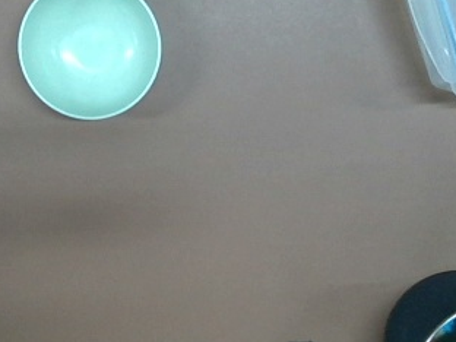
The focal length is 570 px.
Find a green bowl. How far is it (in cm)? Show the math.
Position in the image: (89, 48)
Edges: (18, 47), (160, 47)
Span in pixels = 160 - 18 = 142 px
Actual span: about 14.0 cm
Depth = focal length * actual span / span in pixels = 570 * 14.0 / 142 = 56.2 cm
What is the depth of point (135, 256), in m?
0.627
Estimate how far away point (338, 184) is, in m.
0.608
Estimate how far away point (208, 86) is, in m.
0.592
